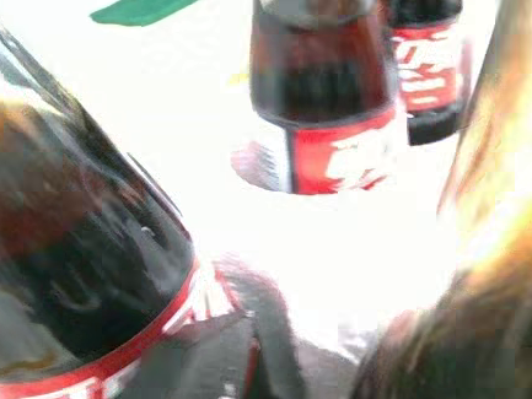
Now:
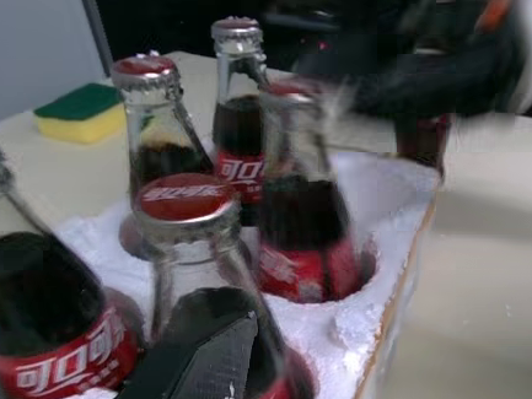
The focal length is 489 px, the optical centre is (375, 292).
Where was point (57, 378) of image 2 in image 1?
out of view
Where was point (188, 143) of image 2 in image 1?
out of view
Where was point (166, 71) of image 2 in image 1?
out of view
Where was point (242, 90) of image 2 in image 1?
out of view
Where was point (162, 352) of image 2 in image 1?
on the gripper
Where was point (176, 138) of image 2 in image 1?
out of view
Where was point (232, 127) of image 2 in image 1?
out of view
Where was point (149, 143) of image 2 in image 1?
out of view
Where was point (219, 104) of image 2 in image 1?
out of view
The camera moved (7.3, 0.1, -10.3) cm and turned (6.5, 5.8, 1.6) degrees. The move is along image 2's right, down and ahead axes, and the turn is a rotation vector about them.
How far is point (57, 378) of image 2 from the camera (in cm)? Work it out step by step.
In image 1: out of view, so can't triangulate
Depth ≈ 18.6 cm
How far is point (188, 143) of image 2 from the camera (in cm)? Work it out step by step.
In image 1: out of view, so can't triangulate
Depth ≈ 24.1 cm
